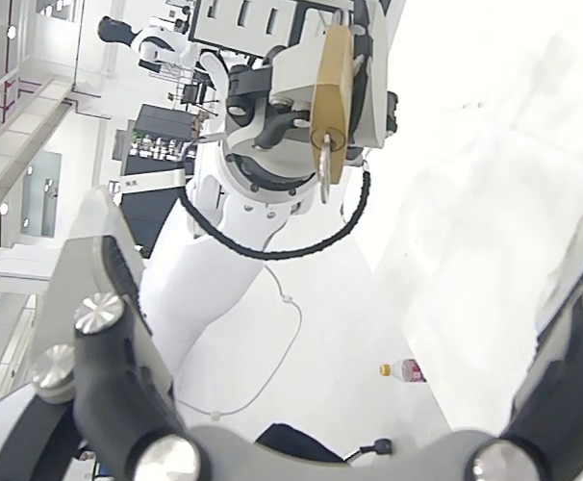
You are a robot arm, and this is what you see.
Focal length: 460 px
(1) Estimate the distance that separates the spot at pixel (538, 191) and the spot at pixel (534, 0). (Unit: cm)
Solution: About 15 centimetres.
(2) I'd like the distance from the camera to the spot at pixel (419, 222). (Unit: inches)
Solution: Close to 18 inches.
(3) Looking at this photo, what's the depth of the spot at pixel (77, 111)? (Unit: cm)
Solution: 575 centimetres or so.
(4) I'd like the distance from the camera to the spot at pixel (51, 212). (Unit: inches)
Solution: Its depth is about 238 inches.
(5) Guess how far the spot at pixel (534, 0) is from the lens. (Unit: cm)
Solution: About 32 centimetres from the camera.
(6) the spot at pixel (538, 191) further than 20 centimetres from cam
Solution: yes
